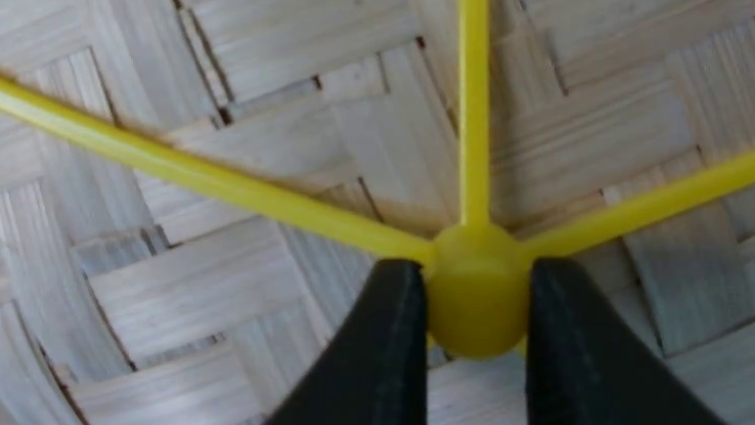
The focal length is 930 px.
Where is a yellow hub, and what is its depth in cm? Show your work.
Location: (476, 274)
Endpoints: (478, 224), (478, 357)
Apparent size = 357 - 224 = 133 px
Real size ≈ 1.7 cm
Distance = focal length · real size / apparent size = 930 · 1.7 / 133 = 11.9 cm
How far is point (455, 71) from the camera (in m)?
0.134
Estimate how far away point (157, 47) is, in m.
0.135
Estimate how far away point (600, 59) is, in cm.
13.5
